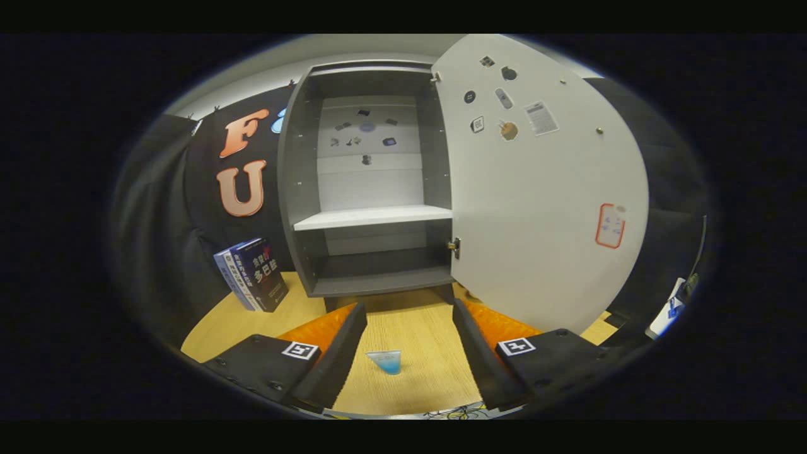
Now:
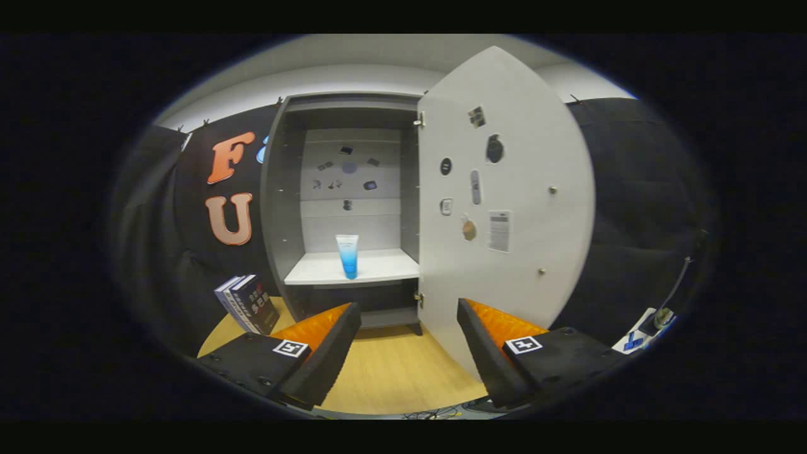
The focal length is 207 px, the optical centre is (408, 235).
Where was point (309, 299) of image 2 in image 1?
[322, 262]
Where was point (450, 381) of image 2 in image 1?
hidden
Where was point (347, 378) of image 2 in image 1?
[367, 355]
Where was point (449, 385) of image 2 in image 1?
hidden
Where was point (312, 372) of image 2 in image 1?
on the gripper
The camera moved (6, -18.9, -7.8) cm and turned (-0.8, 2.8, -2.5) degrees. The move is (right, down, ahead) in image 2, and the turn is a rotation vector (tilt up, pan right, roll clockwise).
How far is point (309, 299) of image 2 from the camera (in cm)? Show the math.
Same point in image 1: (322, 262)
Lens distortion: too large to triangulate
Depth by eye ≈ 71.1 cm
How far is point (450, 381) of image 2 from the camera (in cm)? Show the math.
Same point in image 1: hidden, so can't triangulate
Depth by eye ≈ 43.2 cm
